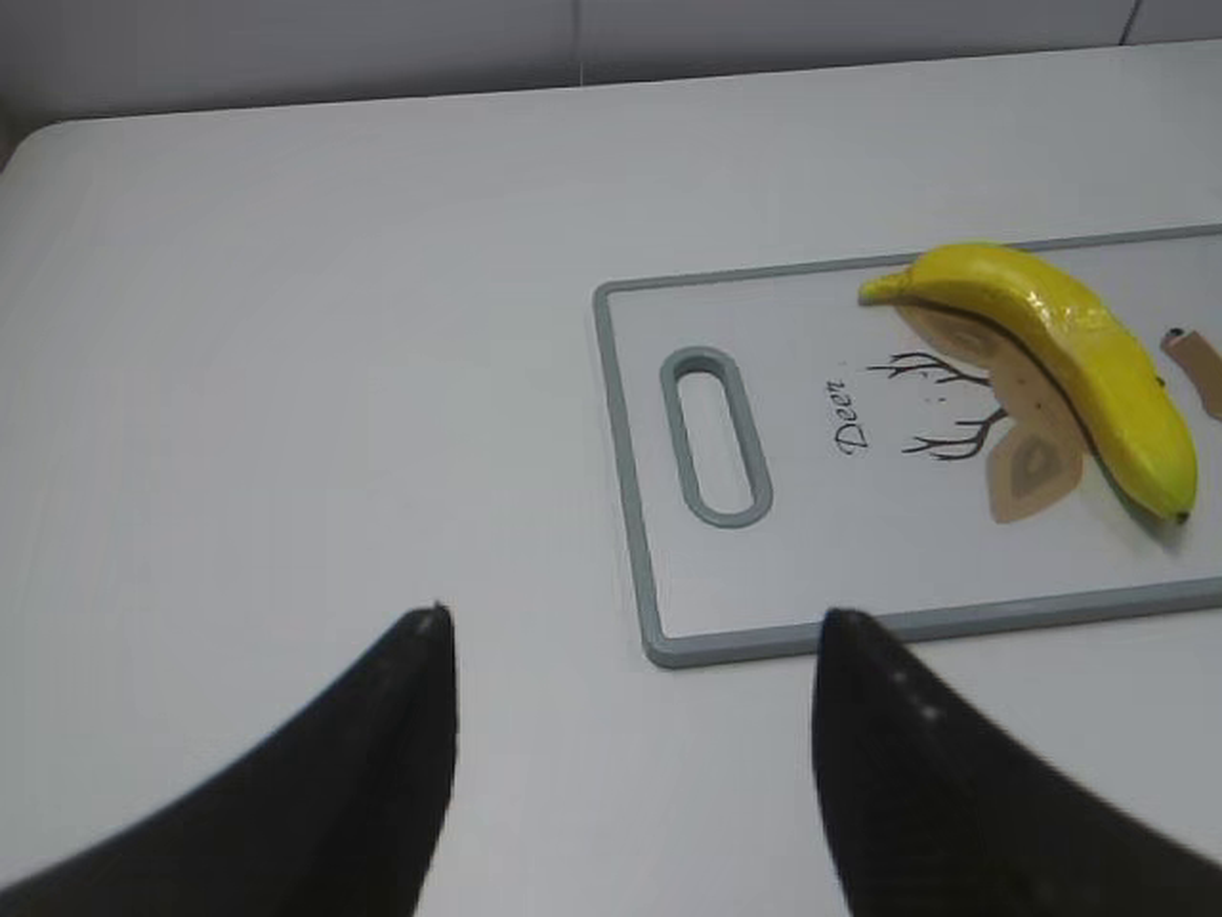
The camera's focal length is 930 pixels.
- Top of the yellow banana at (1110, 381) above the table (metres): 0.036
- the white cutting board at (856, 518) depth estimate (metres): 0.409
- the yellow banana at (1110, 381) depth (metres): 0.419
